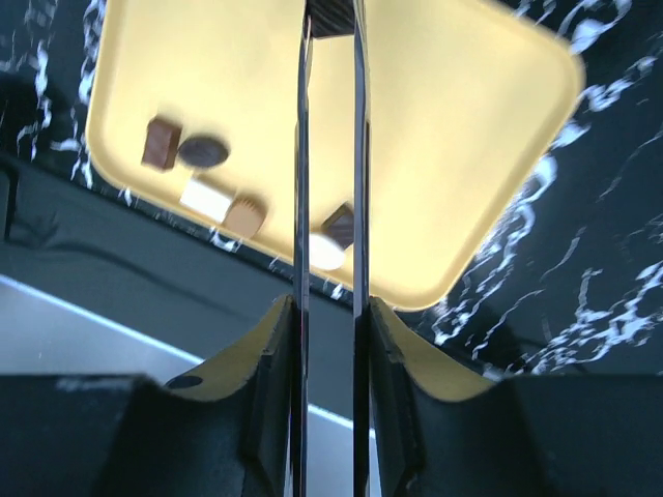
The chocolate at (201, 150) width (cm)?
2.3
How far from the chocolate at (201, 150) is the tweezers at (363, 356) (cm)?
22.9
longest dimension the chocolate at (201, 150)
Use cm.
3.5
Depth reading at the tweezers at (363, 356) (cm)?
12.4
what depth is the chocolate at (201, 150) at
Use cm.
29.6
